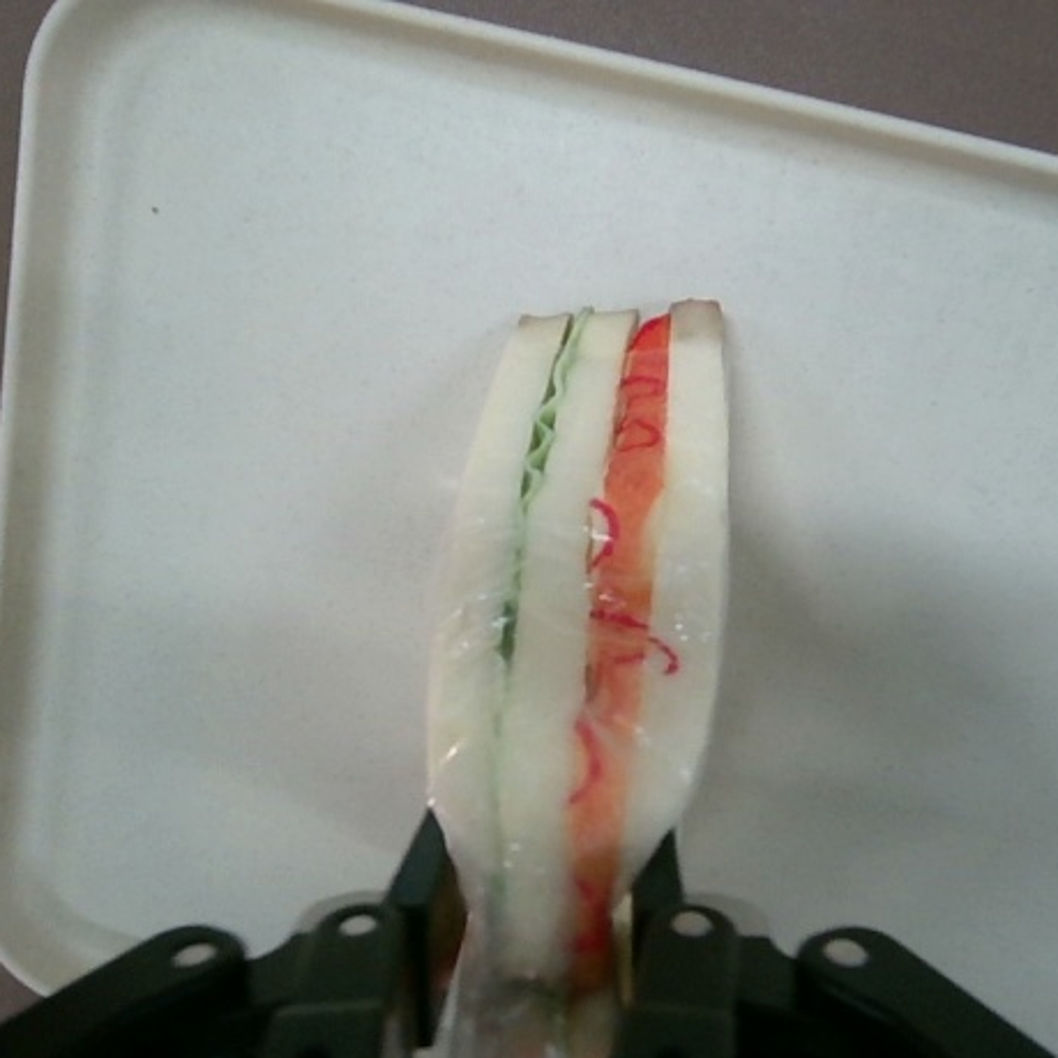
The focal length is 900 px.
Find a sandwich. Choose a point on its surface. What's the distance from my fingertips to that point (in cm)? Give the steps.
Where the fingertips would meet: at (553, 851), depth: about 16.3 cm
Sandwich: at (582, 671), depth: about 14.3 cm
Forward = object depth - fingertip depth = 14.3 - 16.3 = -2.0 cm
Right of the fingertips: about 0.6 cm
Down from the fingertips: about -3.5 cm
Total distance = sqrt(forward^2 + right^2 + down^2) = sqrt((-2.0)^2 + 0.6^2 + (-3.5)^2) = 4.1 cm
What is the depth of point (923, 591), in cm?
20.9
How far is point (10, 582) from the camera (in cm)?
23.2
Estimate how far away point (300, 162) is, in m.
0.203
